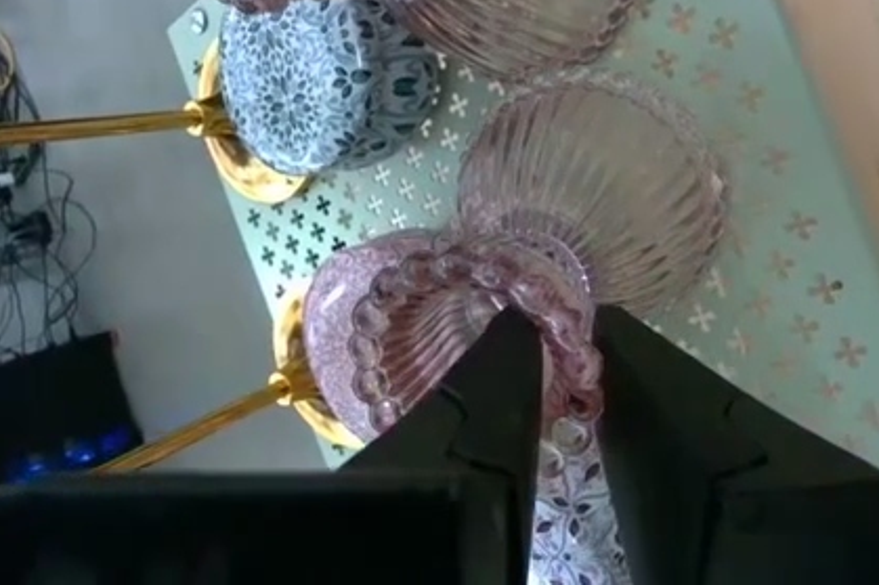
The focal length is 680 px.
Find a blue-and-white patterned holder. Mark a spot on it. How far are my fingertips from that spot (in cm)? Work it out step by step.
Where the fingertips would meet: pixel (568, 332), depth ≈ 11.0 cm
Blue-and-white patterned holder: pixel (322, 82), depth ≈ 17.7 cm
Ahead = object depth − fingertip depth = 17.7 − 11.0 = 6.7 cm
Right of the fingertips ≈ -5.8 cm
Down from the fingertips ≈ -5.3 cm
Total distance = √(ahead² + right² + down²) = √(6.7² + (-5.8)² + (-5.3)²) = 10.3 cm
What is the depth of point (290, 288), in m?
0.267
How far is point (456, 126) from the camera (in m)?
0.213
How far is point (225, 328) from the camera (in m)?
2.019
